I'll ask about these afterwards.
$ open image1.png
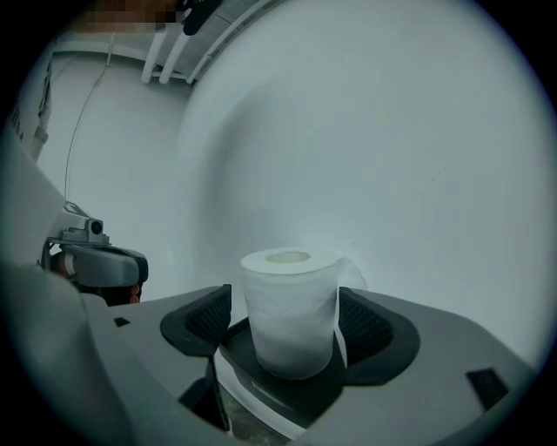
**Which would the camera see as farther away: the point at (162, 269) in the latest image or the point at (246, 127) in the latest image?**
point at (162, 269) in the latest image

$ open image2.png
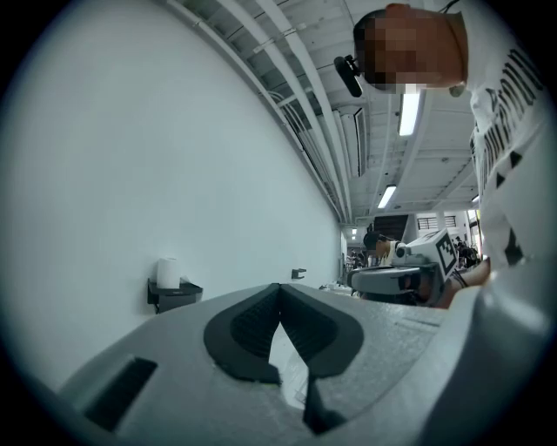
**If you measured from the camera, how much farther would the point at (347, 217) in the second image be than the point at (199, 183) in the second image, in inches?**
140.4

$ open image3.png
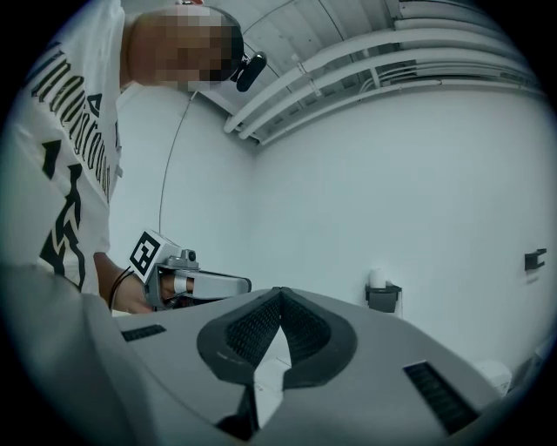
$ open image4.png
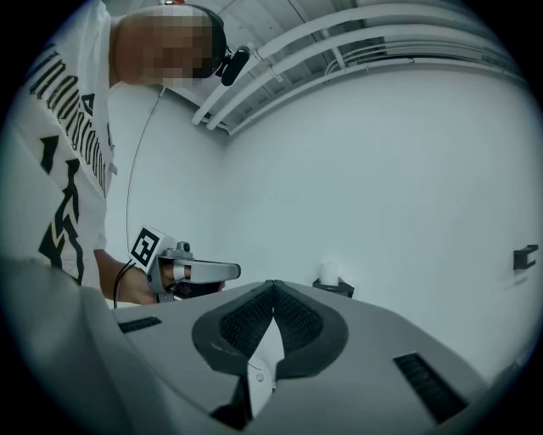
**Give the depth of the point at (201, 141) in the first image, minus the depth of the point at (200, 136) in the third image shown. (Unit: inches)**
-23.4

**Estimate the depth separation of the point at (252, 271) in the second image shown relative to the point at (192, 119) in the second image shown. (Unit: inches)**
13.2

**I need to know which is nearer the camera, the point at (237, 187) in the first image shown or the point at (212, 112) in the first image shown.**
point at (237, 187) in the first image shown

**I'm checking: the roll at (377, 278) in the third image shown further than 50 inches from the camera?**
No.

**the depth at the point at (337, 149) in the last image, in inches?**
26.7

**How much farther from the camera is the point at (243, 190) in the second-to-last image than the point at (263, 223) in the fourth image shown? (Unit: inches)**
19.5

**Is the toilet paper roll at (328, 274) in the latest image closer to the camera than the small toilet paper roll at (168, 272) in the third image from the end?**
No.

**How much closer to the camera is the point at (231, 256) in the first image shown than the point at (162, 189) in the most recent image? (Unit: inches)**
24.4

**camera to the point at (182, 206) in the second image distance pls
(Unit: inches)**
18.9

